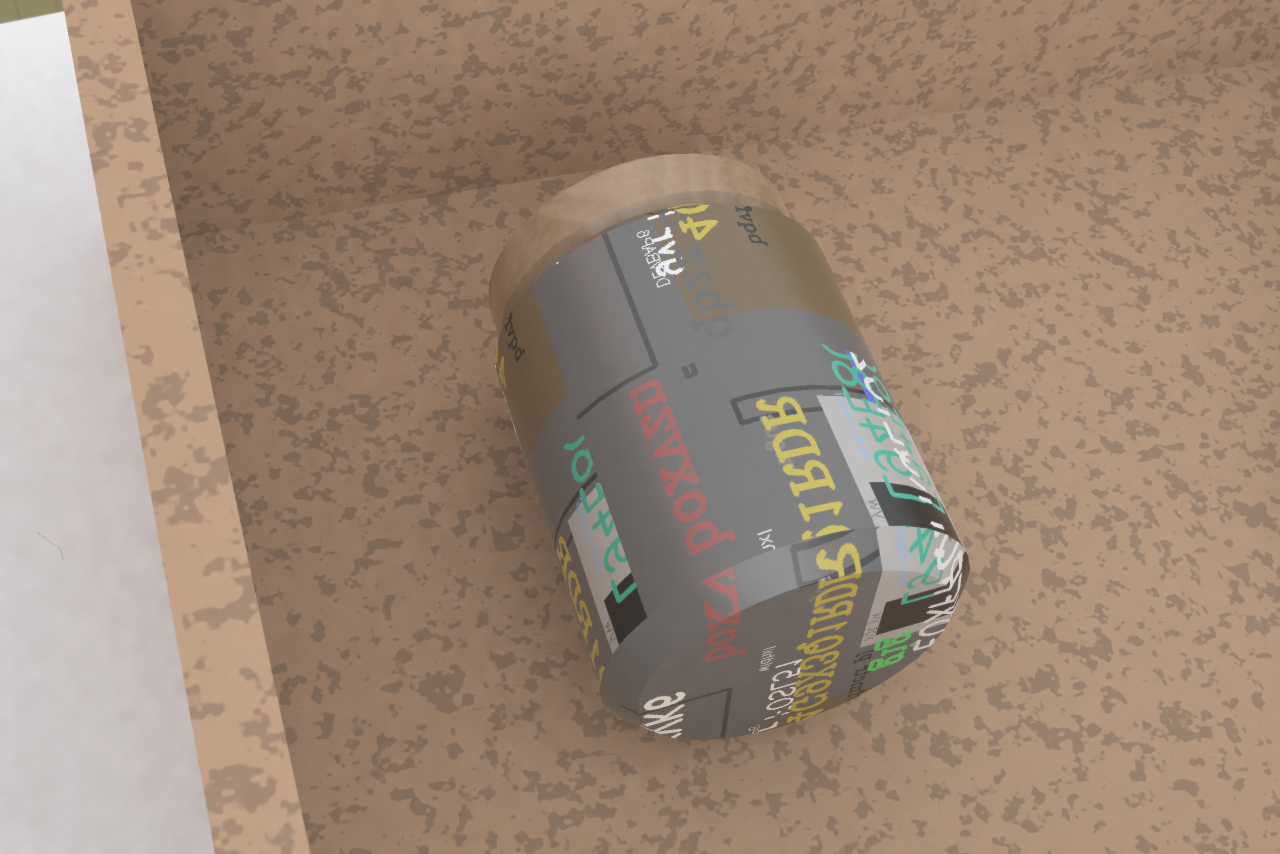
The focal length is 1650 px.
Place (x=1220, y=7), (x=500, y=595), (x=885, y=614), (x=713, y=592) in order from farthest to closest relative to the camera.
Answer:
(x=1220, y=7) > (x=500, y=595) > (x=885, y=614) > (x=713, y=592)

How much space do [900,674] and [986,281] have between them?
0.124 meters

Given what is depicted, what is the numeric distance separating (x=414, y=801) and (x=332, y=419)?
0.100 metres

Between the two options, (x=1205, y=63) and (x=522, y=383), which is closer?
(x=522, y=383)

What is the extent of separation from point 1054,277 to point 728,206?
140 mm

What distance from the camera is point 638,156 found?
45.6cm

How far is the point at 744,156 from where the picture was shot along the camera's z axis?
0.463m

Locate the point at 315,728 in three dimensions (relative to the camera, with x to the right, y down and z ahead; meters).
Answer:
(-0.070, 0.065, 0.354)

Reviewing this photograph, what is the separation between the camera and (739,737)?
363mm

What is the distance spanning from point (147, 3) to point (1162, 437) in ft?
0.877

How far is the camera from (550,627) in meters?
0.373

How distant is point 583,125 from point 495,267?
3.36 inches

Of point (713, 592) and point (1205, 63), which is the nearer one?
point (713, 592)

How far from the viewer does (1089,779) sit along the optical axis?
0.365 m

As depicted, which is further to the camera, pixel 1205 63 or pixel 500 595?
pixel 1205 63

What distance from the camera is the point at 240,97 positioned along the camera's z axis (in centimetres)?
39.4

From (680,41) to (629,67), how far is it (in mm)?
15

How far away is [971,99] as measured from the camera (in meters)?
0.480

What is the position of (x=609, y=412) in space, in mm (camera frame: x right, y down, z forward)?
(-6, -3, 325)

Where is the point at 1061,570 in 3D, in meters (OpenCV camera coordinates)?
(0.101, 0.034, 0.396)

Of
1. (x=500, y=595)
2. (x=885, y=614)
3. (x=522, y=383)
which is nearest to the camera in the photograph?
(x=885, y=614)

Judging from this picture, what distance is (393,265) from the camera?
428 mm

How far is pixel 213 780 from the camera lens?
0.224 metres
